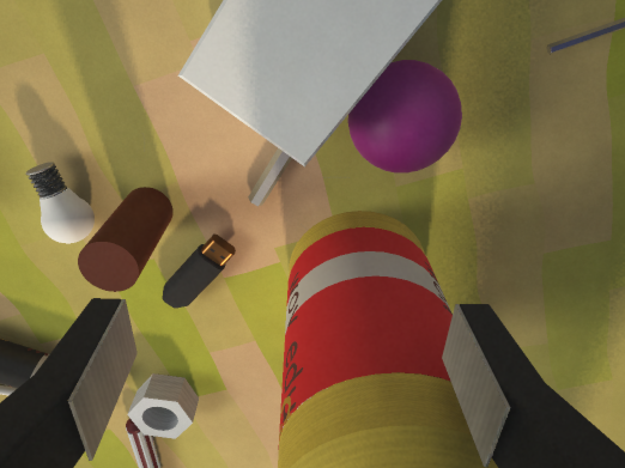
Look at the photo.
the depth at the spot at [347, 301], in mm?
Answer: About 148 millimeters.
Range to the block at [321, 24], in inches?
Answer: About 4.2 inches.
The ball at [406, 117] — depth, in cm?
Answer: About 14.0 centimeters.
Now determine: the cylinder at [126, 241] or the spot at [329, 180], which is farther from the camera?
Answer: The spot at [329, 180].
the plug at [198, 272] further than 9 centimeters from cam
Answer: Yes.
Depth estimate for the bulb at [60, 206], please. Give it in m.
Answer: About 0.178 meters.
